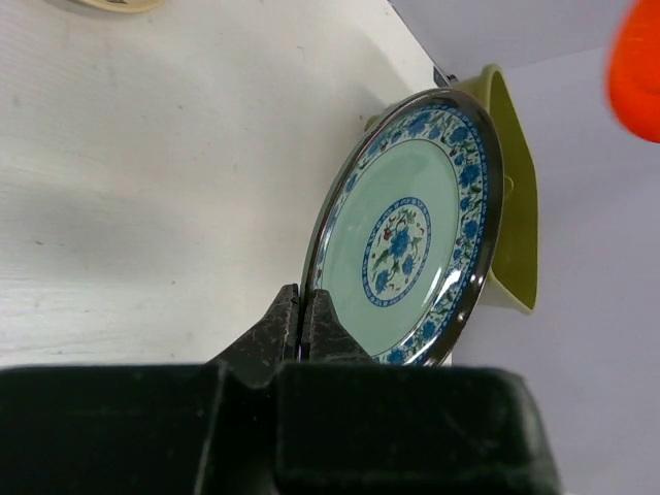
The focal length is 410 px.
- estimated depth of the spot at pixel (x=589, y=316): 75.8cm.
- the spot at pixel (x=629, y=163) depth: 74.2cm.
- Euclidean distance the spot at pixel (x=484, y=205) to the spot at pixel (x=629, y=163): 72.0cm.
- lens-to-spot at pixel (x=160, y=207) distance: 30.2cm.
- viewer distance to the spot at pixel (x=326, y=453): 3.0cm.
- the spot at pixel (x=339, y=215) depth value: 15.5cm.
